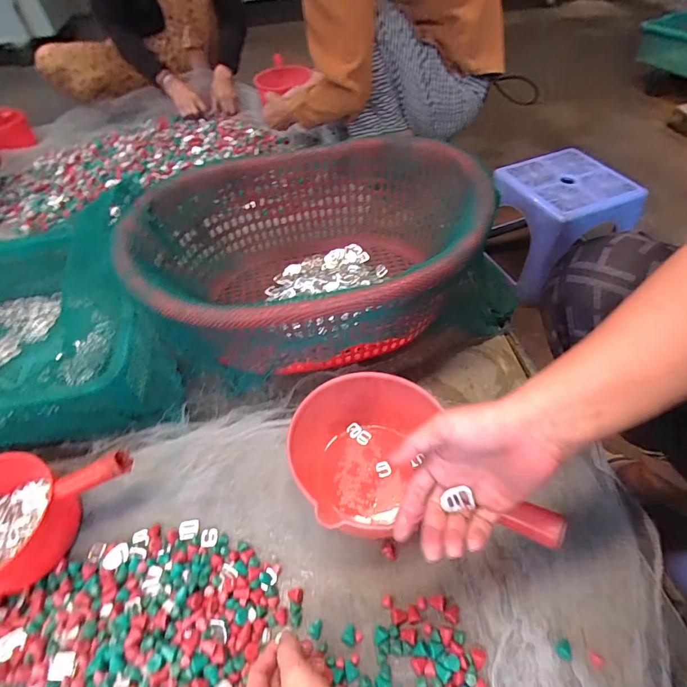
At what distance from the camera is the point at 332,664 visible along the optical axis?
0.39 m

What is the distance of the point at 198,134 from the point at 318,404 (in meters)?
0.98

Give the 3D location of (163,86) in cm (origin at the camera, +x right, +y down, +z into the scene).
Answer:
(-53.8, -76.9, 116.3)

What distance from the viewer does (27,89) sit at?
1346 millimetres

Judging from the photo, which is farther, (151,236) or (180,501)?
(151,236)

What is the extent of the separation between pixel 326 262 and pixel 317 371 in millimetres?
256

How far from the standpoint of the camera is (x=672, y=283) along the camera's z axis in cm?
26.1

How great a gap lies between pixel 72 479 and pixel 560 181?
96.9cm

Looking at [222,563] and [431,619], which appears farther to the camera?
[222,563]

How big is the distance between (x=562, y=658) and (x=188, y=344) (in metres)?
0.56

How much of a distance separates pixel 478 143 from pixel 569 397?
4.291 feet

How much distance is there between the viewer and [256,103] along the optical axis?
1.23 metres

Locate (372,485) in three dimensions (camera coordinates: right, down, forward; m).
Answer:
(0.038, 0.184, 0.503)

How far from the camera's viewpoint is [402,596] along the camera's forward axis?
431 mm

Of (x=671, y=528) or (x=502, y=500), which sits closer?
(x=502, y=500)

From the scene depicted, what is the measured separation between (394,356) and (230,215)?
40.0 cm

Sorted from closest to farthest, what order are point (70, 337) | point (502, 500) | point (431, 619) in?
point (502, 500) < point (431, 619) < point (70, 337)

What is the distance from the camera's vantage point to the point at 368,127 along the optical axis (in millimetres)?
916

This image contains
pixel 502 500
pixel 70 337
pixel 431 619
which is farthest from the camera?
pixel 70 337

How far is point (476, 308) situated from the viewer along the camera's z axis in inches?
23.99

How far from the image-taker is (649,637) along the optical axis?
370 millimetres

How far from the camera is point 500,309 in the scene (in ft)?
2.12

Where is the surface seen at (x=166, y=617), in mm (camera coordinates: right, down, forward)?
(-184, 285, 403)
